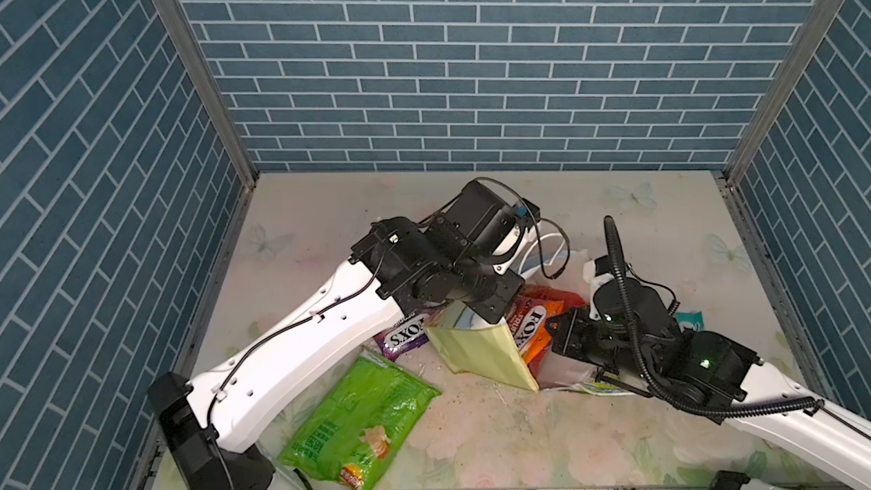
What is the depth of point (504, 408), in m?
0.88
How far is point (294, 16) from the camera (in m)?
0.96
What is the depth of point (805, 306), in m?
1.03
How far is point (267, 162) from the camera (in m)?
1.25
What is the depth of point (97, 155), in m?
0.76
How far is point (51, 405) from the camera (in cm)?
67.8
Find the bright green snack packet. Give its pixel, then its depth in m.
(350, 437), 0.804 m
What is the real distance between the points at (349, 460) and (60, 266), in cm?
48.7
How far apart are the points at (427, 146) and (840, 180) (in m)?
0.83
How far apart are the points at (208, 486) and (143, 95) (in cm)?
72.7
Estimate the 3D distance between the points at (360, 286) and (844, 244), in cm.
88.9
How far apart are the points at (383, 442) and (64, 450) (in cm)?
43.7
